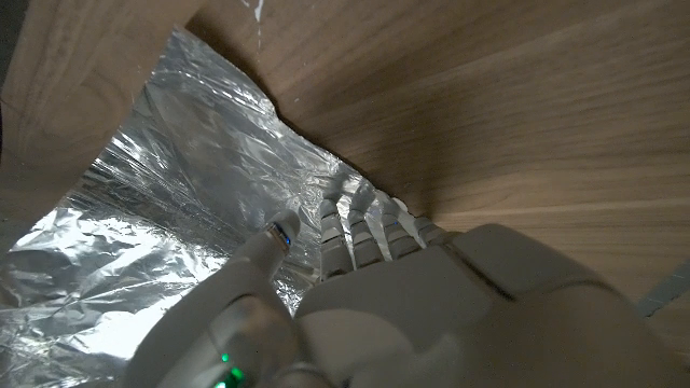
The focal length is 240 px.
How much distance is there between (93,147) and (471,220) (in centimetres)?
28.8

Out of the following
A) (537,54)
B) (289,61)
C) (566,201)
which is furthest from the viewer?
(566,201)

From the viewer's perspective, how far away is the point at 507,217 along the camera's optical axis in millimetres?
145

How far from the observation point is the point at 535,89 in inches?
3.59

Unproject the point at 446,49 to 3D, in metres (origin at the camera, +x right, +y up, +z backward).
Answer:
(0.039, 0.051, -0.088)

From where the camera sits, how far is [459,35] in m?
0.08

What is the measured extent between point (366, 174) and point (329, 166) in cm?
2.4

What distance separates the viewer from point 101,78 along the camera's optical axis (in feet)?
0.45

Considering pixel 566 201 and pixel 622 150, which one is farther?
pixel 566 201

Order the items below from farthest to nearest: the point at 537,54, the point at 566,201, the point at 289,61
the point at 566,201, the point at 289,61, the point at 537,54

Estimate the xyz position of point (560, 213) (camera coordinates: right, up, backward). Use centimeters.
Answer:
(12.3, -0.7, -13.4)

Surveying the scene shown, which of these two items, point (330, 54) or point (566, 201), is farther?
point (566, 201)

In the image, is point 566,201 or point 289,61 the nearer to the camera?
point 289,61

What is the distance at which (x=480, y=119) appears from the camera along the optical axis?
104 millimetres

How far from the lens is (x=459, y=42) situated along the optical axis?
8.5cm

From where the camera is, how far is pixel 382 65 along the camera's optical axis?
97 millimetres

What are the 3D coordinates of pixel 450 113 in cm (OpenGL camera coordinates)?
(4.8, 3.5, -10.6)

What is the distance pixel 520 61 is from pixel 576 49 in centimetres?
1.5

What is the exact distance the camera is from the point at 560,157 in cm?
10.9

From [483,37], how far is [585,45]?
3.2cm

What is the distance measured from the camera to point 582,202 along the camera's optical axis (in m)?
0.12

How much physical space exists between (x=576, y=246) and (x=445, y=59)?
0.14m

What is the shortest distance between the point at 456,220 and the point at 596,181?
6.6 centimetres
